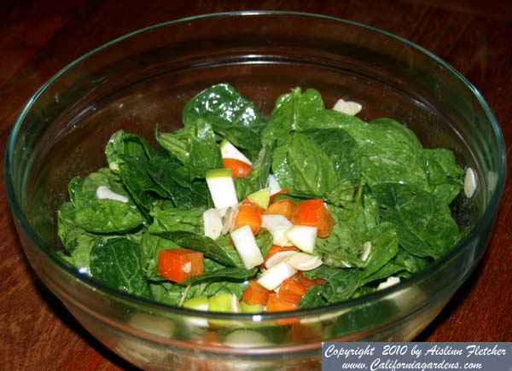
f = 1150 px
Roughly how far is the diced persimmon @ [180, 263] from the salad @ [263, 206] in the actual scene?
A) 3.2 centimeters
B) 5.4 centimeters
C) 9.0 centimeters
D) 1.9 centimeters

B)

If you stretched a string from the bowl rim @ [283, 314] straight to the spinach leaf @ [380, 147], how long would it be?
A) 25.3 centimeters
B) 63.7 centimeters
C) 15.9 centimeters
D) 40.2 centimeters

C)

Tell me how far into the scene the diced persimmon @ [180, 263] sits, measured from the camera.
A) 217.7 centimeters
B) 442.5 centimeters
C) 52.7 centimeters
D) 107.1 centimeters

C)

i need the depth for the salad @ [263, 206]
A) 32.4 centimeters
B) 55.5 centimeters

B)

